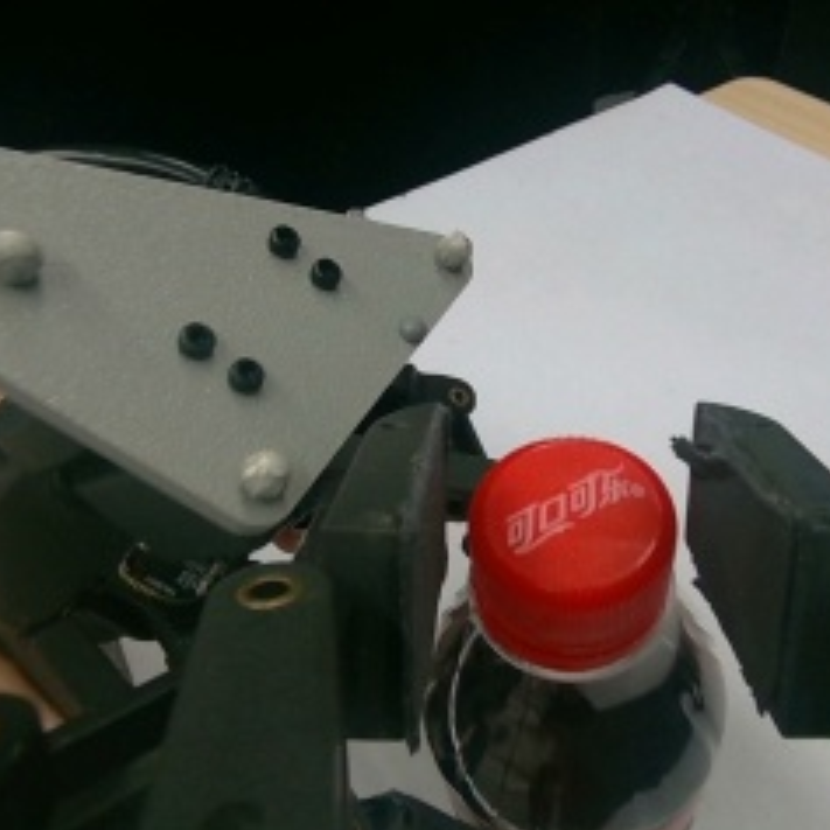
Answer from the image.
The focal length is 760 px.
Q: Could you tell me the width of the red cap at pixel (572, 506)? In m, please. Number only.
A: 0.029
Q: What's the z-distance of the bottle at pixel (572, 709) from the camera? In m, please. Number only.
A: 0.129
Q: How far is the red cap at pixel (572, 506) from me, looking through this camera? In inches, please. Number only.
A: 4.5
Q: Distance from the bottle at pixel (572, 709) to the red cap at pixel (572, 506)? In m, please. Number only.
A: 0.039
